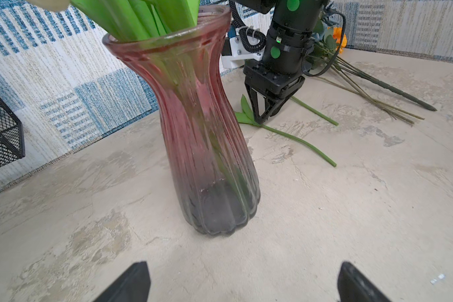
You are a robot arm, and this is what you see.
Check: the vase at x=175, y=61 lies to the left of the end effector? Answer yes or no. Yes
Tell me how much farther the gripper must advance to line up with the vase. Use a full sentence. The remaining forward travel before the fingers are even with the vase is 0.097 metres.
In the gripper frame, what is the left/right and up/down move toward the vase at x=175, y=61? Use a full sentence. The alignment correction needed for the vase at x=175, y=61 in the gripper's frame is 0.042 metres to the left and 0.069 metres up.
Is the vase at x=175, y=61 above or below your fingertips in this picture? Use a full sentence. In the picture, the vase at x=175, y=61 is above the fingertips.
